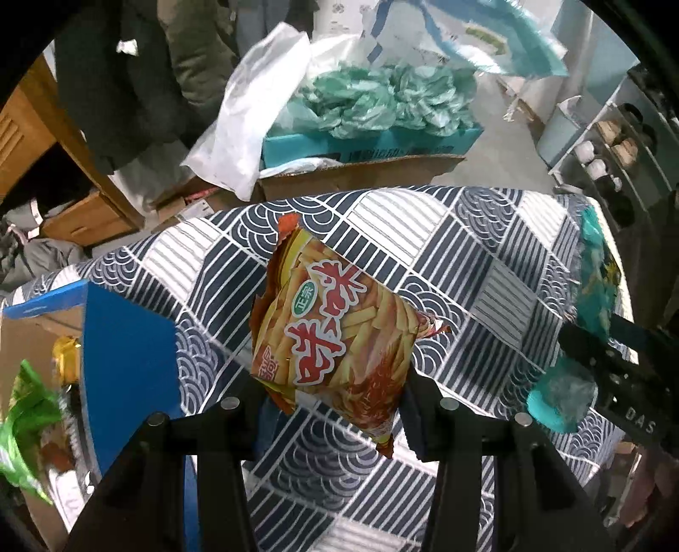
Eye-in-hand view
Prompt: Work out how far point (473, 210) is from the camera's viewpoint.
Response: Roughly 9.2 in.

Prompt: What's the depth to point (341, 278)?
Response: I'd say 3.8 in.

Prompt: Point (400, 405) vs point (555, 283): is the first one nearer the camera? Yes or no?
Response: Yes

